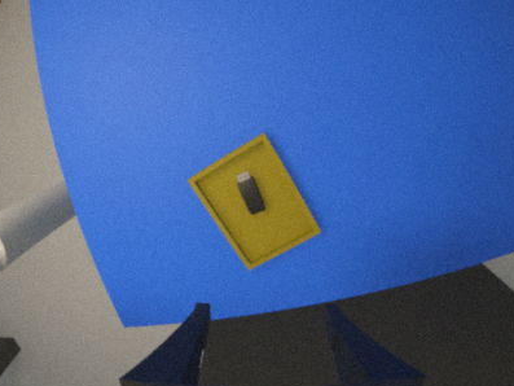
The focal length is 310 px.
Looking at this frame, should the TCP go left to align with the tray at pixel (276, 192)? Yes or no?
No
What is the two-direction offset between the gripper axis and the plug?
Left 1.0 centimeters; up 1.8 centimeters
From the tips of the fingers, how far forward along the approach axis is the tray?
21.9 centimeters
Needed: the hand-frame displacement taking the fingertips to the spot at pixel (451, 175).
Right 25.8 centimeters; up 4.6 centimeters; forward 21.7 centimeters
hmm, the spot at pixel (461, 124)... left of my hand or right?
Right
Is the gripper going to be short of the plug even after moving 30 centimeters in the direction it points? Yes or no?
No
